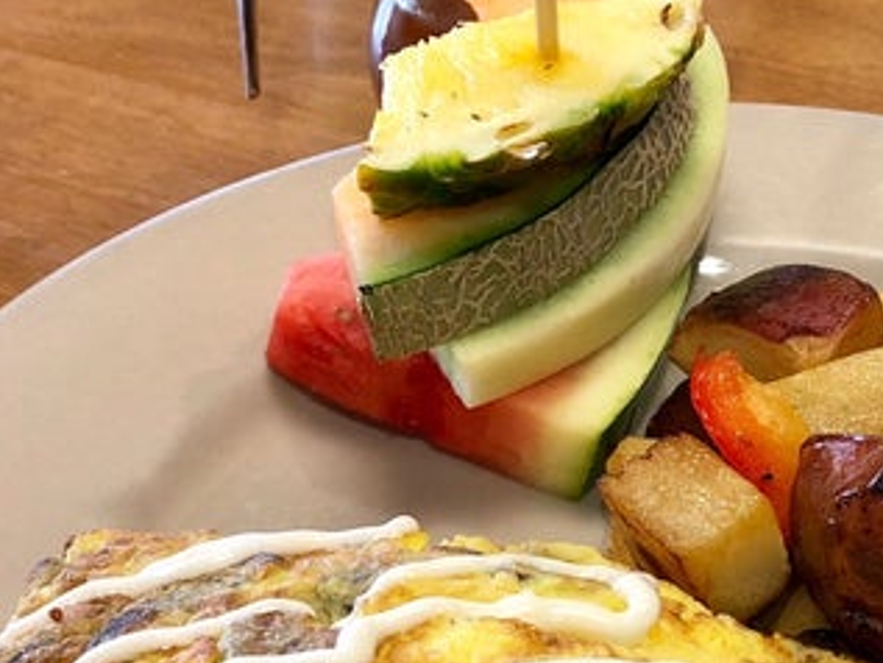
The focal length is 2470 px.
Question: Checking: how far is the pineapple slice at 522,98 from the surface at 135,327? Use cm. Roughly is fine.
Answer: 9cm

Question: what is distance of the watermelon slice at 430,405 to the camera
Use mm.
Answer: 518mm

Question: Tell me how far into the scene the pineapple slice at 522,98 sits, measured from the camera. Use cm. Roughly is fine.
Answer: 51cm

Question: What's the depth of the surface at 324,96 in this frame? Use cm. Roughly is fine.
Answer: 65cm

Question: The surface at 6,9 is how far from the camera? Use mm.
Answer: 665mm

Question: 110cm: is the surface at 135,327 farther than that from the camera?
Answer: No

